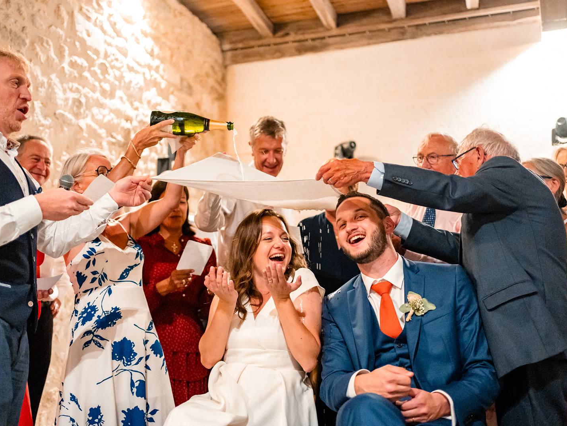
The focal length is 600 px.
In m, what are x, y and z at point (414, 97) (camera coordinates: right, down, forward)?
(1.51, -1.33, 6.97)

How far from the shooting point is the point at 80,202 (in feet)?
7.15

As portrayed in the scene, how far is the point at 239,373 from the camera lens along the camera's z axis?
2.71 meters

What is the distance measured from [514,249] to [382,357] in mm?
737

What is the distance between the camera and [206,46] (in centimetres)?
730

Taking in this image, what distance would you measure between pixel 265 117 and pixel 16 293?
2.50 m

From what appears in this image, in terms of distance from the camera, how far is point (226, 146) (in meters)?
7.66

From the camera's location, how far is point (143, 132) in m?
3.13

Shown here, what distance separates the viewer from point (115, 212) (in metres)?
2.55

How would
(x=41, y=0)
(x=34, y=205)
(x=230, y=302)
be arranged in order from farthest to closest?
(x=41, y=0), (x=230, y=302), (x=34, y=205)

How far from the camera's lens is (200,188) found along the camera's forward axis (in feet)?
9.94

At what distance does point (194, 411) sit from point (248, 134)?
17.7ft

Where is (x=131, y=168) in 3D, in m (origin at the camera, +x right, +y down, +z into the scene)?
(-0.78, -0.23, 3.08)

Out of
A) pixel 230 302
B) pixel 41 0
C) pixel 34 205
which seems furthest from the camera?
pixel 41 0

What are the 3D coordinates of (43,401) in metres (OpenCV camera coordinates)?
(-1.75, 1.37, 4.35)

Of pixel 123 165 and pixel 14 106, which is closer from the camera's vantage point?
pixel 14 106

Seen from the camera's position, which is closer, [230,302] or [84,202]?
[84,202]

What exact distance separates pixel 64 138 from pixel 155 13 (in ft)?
6.91

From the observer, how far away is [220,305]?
9.12ft

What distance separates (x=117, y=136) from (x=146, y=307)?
296cm

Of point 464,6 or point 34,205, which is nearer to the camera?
point 34,205

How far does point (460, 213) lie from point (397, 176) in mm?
1648

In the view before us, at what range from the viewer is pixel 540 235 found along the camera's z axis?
2592mm
